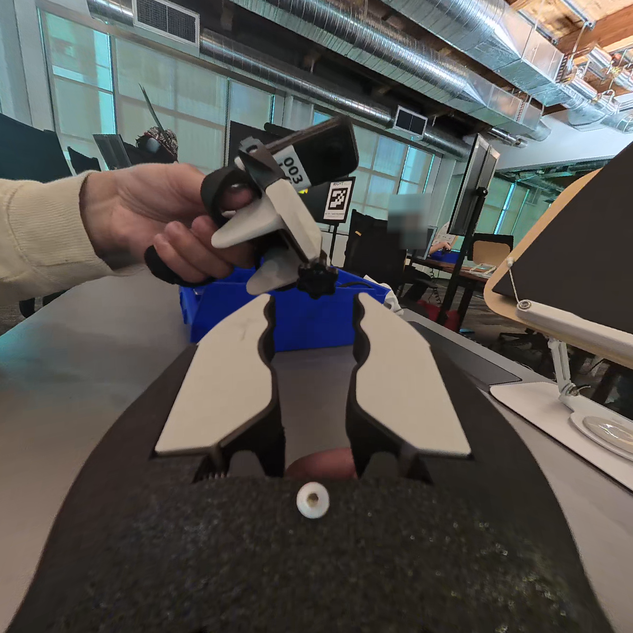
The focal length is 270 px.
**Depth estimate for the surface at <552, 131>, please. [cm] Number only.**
433.2

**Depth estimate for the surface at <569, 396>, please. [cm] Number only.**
37.8

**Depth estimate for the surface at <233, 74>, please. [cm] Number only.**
421.2

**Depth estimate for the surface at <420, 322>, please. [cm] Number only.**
65.1

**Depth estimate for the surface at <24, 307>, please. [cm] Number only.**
88.4

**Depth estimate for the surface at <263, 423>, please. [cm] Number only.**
6.9

